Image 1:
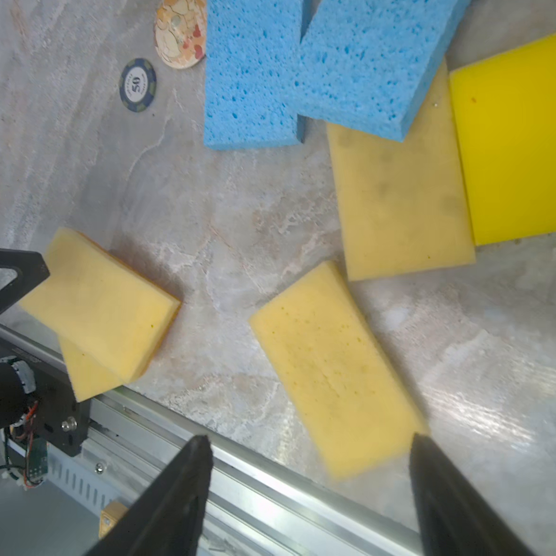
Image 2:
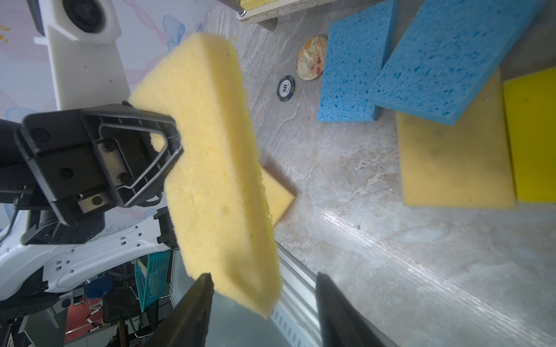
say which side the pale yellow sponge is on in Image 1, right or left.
right

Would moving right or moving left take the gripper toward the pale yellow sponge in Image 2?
left

